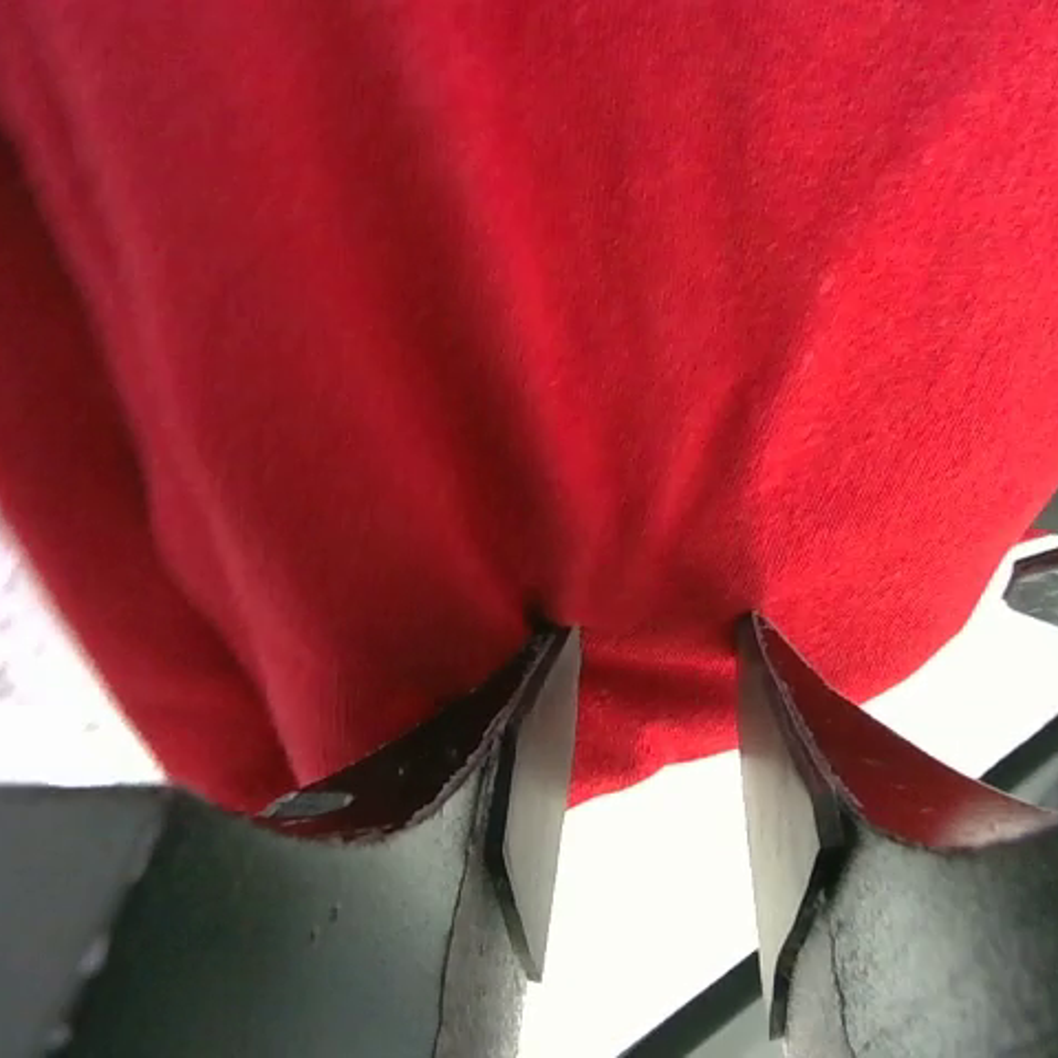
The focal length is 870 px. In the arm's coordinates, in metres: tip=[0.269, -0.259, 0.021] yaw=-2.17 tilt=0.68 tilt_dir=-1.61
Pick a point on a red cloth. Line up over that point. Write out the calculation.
Red cloth: pixel (600, 333)
Going straight down, the gripper lands at: (645, 637)
Gap right in the image: about -0.007 m
Gap up in the image: about 0.055 m
Image right, in the arm's axes = (cos(yaw), sin(yaw)) = (cos(-2.17), sin(-2.17)) = (-0.564, -0.826)
Image up, in the arm's axes = (-sin(yaw), cos(yaw)) = (0.826, -0.564)
Move = gap right * image right + gap up * image up = -0.007 * (-0.564, -0.826) + 0.055 * (0.826, -0.564) = (0.049, -0.025) m
Target = tip + move = (0.269, -0.259) + (0.049, -0.025) = (0.318, -0.284) m
Length of the move = sqrt(0.049^2 + (-0.025)^2) = 0.055 m
Lined up before the move (within 0.02 m)? 0.055 >= 0.02, so no
